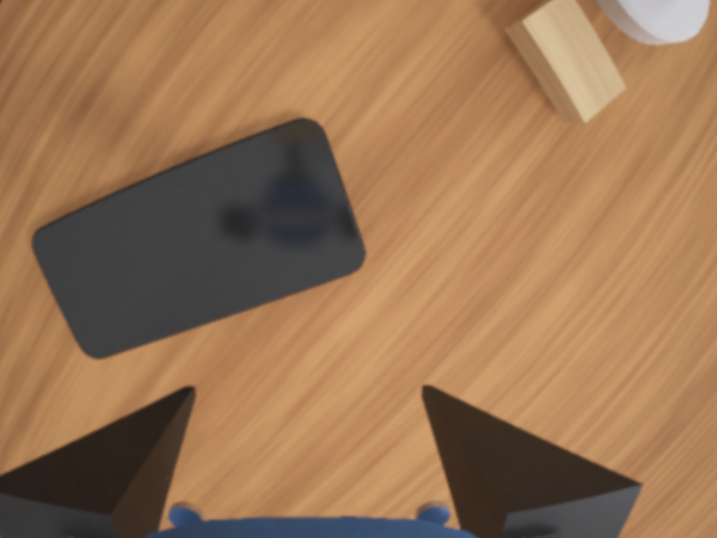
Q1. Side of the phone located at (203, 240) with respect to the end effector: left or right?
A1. Left.

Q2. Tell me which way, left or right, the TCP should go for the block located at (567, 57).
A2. Right.

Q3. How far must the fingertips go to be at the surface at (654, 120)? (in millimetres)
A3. ~243mm.

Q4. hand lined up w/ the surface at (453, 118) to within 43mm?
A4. No.

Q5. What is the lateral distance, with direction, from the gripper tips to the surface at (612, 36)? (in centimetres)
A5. Right 16.4cm.

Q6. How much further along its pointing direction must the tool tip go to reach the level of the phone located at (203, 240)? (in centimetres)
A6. ~9.3cm.

